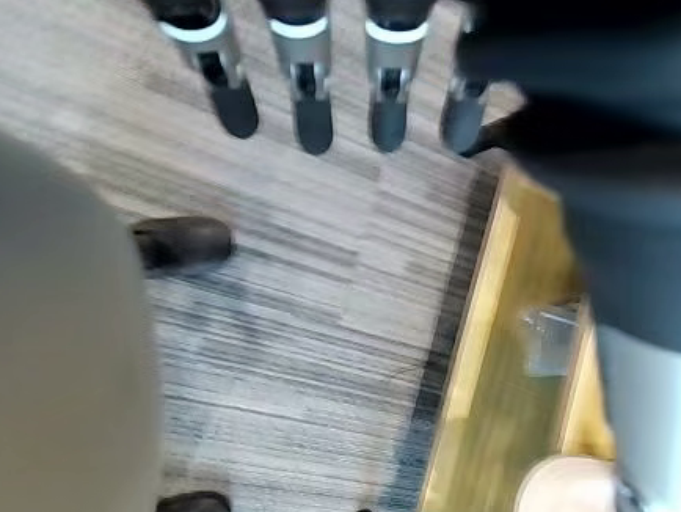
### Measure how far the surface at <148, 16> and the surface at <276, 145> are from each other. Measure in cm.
20.2 centimeters

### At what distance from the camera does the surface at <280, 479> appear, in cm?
64.6 centimeters

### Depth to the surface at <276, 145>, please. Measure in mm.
650 millimeters

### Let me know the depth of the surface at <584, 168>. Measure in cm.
8.1 centimeters

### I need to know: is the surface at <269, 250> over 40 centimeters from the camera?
yes

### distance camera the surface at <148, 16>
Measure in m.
0.596 meters

